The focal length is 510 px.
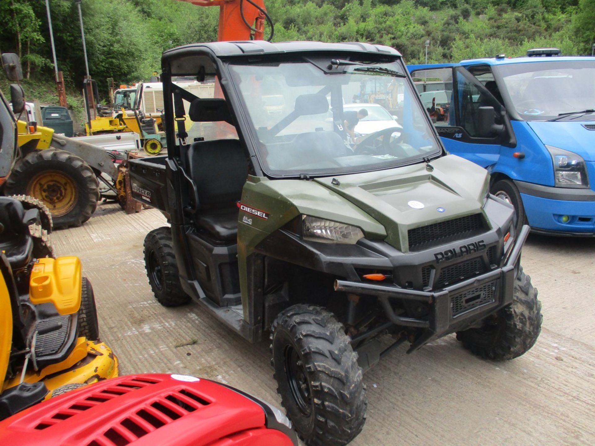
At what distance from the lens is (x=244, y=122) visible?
3.00 metres

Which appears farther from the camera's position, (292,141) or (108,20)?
(108,20)

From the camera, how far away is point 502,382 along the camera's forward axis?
132 inches

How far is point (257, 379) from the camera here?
351cm

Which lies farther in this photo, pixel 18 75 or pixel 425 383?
pixel 18 75

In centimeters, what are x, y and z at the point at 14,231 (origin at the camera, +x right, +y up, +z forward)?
(-184, -6, 332)

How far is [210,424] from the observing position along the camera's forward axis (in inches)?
59.6

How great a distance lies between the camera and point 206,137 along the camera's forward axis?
13.6ft

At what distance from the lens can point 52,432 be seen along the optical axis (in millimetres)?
1470

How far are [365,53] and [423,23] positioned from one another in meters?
65.2

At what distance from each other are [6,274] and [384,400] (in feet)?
7.44

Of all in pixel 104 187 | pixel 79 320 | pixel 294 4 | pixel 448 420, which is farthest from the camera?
pixel 294 4

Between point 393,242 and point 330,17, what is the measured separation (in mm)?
70115

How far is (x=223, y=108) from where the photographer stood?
3688 mm

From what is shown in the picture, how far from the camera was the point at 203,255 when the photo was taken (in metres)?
3.71

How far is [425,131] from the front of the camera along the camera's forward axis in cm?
358

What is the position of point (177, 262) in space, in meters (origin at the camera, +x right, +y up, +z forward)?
(-0.97, -0.32, 4.14)

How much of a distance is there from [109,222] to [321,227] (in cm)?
632

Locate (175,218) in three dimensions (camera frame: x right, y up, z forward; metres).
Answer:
(-0.94, 0.04, 3.94)

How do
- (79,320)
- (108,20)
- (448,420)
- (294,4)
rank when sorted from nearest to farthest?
(448,420), (79,320), (108,20), (294,4)

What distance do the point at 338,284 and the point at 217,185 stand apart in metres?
1.88

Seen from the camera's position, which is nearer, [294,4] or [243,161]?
[243,161]

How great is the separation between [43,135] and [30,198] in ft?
10.9
